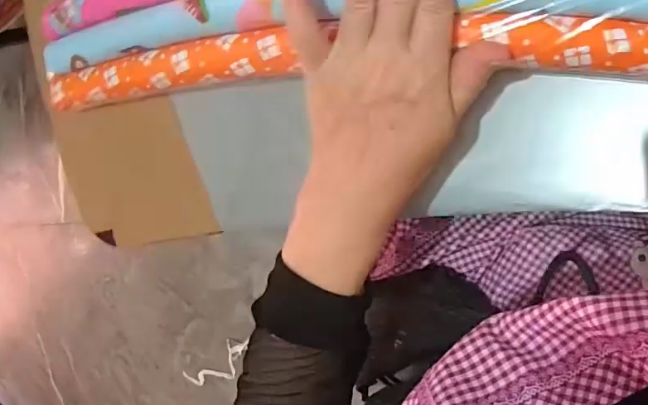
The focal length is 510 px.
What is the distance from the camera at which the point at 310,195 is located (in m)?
0.295

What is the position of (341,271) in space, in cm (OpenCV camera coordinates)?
(1.0, 4.0, 29.7)

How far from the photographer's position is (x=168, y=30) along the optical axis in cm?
30.9

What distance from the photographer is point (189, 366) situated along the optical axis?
127.5 centimetres

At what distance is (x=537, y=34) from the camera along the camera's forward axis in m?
0.243

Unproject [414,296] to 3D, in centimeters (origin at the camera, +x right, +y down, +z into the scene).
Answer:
(7.0, 7.3, 39.1)

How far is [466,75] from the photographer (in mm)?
254

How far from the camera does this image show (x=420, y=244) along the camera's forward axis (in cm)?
38.6

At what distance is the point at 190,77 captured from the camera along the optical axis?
1.057ft

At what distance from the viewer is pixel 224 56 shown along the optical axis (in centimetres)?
30.7

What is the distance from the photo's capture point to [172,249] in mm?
1110
